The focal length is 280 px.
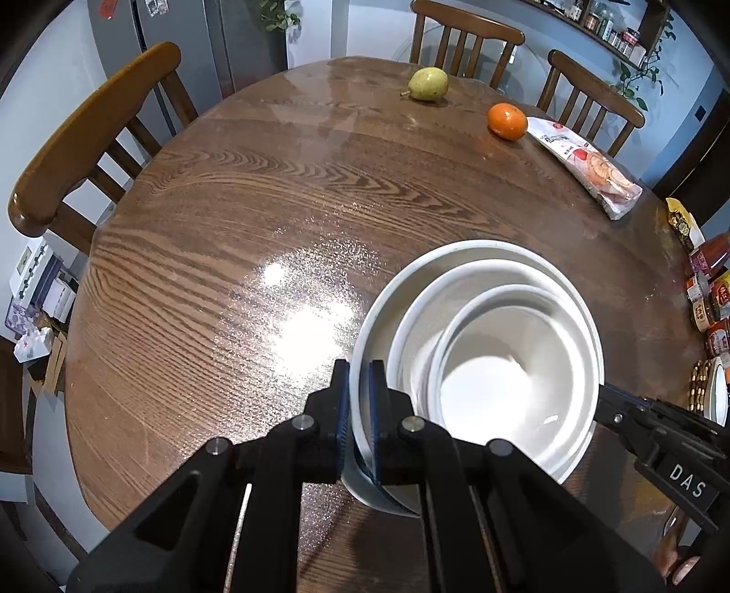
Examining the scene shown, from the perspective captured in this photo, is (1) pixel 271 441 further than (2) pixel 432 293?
No

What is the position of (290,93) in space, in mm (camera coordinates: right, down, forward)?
(-116, -313, 332)

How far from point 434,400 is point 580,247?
0.29 meters

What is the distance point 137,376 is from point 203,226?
0.480 feet

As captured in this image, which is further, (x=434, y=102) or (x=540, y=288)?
(x=434, y=102)

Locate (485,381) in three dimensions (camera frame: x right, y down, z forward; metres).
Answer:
(0.059, 0.041, 0.127)

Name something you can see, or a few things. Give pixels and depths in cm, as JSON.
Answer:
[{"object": "green pear", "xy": [427, 84], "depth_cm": 30.6}, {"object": "snack bag", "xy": [586, 166], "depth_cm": 27.7}, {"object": "brown wooden desk", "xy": [255, 218], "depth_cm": 22.9}]

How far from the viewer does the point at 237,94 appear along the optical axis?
13.20 inches

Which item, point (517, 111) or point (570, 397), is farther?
point (517, 111)

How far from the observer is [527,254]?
0.428ft

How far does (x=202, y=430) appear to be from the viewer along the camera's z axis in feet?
0.51

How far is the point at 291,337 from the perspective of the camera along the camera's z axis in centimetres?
19.0

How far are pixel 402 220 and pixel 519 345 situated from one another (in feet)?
0.50

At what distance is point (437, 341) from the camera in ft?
0.37

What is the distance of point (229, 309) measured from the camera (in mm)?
194

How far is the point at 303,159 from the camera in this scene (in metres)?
0.26

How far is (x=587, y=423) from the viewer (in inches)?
3.64

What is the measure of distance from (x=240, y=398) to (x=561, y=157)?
18.94 inches
